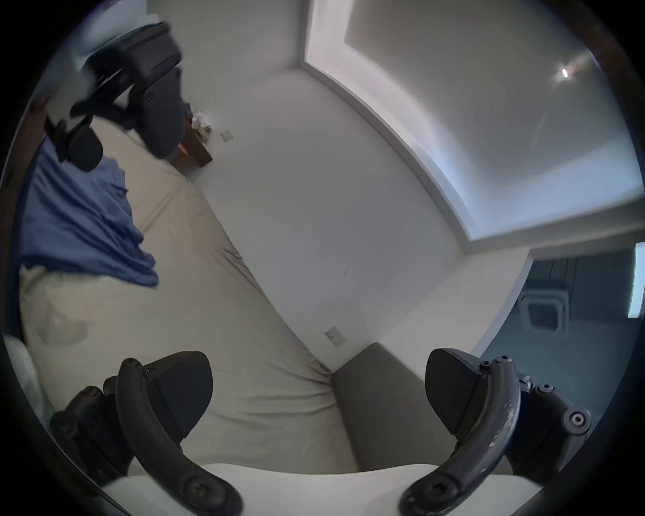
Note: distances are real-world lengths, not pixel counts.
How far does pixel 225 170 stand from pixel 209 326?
155.3cm

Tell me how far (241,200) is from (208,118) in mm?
1276

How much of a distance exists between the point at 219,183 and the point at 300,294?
1.255 m

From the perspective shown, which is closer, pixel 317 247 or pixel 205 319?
pixel 205 319

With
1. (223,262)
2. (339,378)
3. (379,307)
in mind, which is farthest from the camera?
(379,307)

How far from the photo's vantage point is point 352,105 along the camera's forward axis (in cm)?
174.3

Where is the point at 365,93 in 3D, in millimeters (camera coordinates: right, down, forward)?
(518, -1976, 1697)

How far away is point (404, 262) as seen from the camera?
1.625 m

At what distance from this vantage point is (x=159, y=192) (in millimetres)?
646

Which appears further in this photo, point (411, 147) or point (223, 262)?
point (411, 147)

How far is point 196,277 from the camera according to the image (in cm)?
65.1

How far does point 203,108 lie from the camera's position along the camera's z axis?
1550 millimetres

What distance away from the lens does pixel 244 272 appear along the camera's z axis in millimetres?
1346

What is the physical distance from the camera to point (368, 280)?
1574 mm

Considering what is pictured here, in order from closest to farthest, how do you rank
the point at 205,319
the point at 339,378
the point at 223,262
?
the point at 205,319 < the point at 223,262 < the point at 339,378

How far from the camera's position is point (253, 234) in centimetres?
150.7

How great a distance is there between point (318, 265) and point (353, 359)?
0.849m

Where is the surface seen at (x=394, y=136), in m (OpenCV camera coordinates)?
(0.748, -1.255, 1.627)

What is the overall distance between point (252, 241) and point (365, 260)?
3.157 ft

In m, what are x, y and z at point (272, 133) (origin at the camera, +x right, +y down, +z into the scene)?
(-0.502, -1.259, 1.628)

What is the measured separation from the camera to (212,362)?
423mm

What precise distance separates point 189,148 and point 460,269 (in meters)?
2.756

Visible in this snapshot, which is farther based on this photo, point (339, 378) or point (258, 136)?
point (258, 136)
